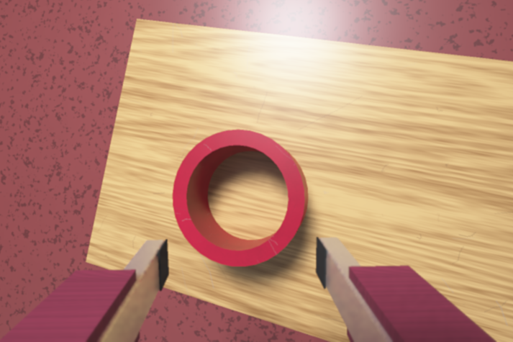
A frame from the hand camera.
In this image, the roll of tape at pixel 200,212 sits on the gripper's left.
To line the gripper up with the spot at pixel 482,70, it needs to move 179 millimetres right.
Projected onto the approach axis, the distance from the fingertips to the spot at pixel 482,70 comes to 126 millimetres.
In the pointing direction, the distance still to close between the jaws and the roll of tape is 133 millimetres.
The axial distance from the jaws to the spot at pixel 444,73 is 132 millimetres.
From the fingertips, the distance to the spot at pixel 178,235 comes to 177 millimetres.
